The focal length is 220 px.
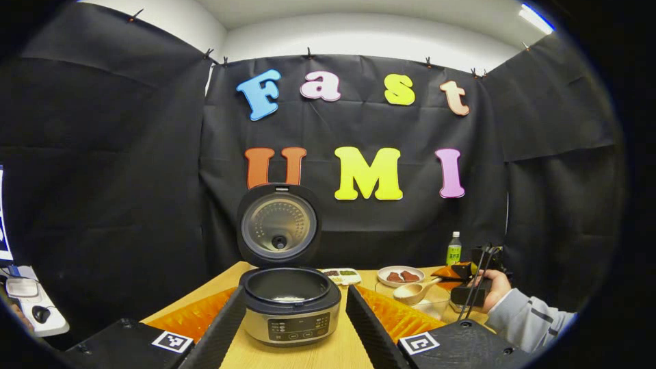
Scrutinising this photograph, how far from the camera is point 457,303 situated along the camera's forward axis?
0.934 ft

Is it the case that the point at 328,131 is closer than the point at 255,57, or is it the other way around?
the point at 328,131

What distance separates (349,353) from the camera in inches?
12.83

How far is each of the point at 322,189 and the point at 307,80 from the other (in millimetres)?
714

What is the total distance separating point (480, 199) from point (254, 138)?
132.3 cm

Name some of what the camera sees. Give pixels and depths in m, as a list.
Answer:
- cooker [292,304]: 0.346 m
- spoon [414,290]: 0.451 m

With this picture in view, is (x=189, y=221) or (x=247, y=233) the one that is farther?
(x=189, y=221)

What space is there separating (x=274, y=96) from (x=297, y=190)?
0.848 m

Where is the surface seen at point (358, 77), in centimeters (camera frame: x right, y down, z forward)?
(19.5, -71.5, 113.0)

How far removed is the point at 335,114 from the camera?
43.63 inches

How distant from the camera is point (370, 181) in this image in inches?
42.42

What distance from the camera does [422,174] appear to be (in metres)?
1.070

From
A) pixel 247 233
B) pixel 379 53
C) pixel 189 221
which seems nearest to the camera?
pixel 247 233

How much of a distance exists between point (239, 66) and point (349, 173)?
1024 mm

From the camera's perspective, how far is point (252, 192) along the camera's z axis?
0.480 meters

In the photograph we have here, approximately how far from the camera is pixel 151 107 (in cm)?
68.9

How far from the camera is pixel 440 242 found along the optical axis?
3.357ft

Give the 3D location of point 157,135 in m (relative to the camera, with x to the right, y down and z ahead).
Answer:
(-0.763, -0.268, 0.744)
